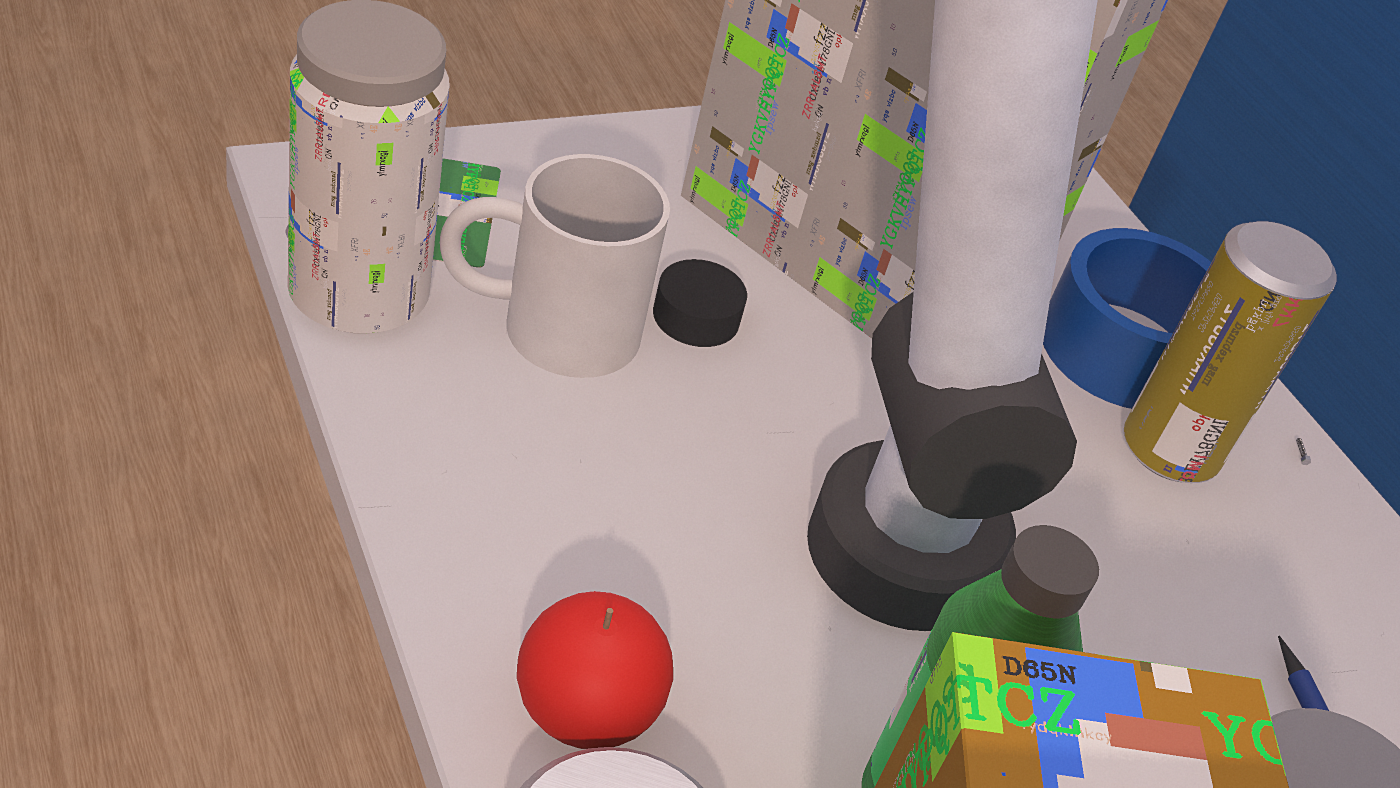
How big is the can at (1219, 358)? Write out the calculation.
True size ≈ 13.9 cm
Opposite edges: (1150, 470), (1299, 231)
Size in pixels = √((1299 − 1150)² + (470 − 231)²) = 282 px
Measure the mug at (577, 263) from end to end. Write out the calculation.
True size ≈ 10.3 cm
Opposite edges: (441, 233), (653, 281)
Size in pixels = √((653 − 441)² + (281 − 233)²) = 217 px
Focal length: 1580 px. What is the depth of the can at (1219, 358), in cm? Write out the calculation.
Depth = focal length × true size / size in pixels = 1580 × 13.9 / 282 = 77.9 cm
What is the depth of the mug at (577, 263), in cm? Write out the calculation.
Depth = focal length × true size / size in pixels = 1580 × 10.3 / 217 = 75.0 cm
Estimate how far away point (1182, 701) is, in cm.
49.5
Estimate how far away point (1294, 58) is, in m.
1.052
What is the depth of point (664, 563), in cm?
69.9
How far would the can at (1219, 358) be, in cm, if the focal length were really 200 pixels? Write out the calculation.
Depth = focal length × true size / size in pixels = 200 × 13.9 / 282 = 9.9 cm
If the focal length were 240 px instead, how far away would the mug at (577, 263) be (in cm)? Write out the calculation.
Depth = focal length × true size / size in pixels = 240 × 10.3 / 217 = 11.4 cm
